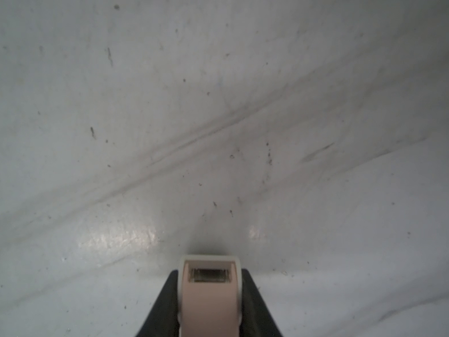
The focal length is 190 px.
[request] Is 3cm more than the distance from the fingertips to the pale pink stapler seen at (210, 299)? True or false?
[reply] True
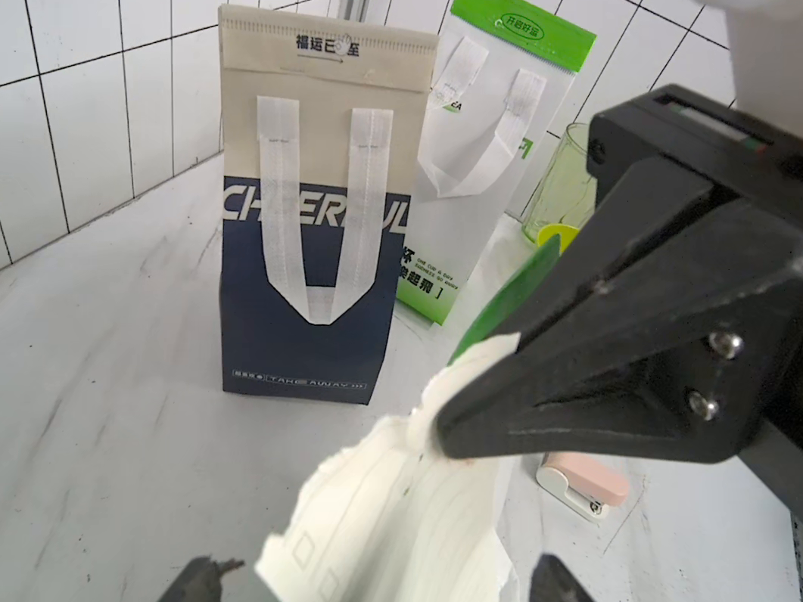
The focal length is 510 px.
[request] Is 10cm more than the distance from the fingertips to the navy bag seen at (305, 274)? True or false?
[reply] False
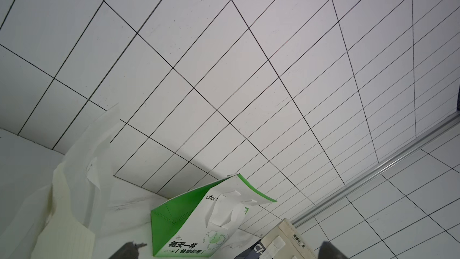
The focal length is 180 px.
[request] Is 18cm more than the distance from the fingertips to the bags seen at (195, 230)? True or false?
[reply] False
